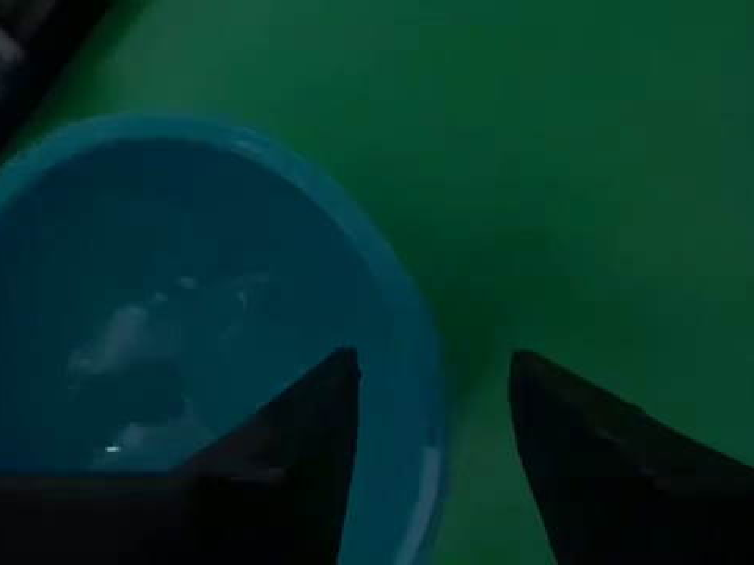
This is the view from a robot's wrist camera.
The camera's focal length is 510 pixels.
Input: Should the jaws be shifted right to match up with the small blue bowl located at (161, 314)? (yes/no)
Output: No.
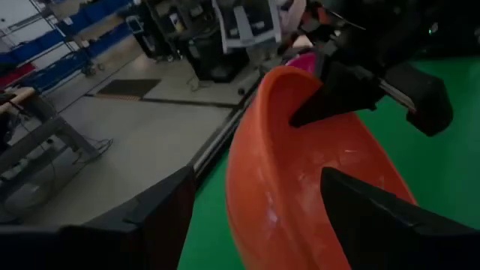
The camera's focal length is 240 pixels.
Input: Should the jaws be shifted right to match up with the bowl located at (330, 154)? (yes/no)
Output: Yes.
